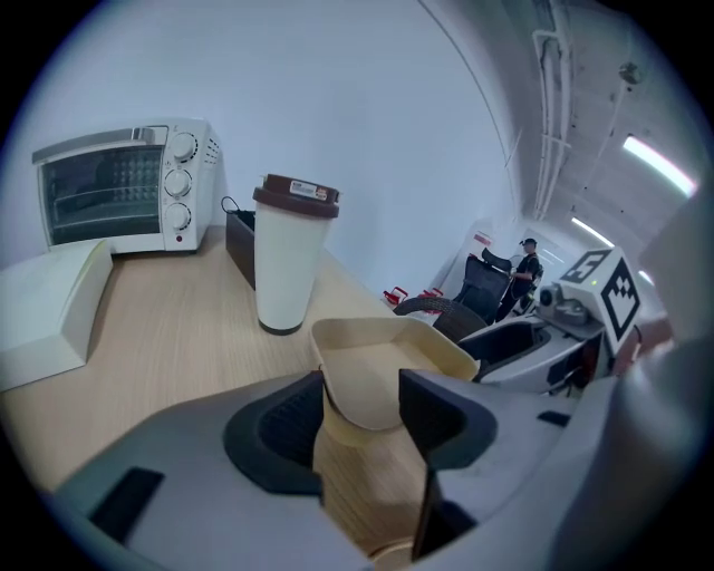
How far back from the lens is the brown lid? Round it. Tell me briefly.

Looks like 5 inches.

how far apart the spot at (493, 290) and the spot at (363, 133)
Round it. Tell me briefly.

They're about 69 inches apart.

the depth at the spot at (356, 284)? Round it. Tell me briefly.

It's 17 inches away.

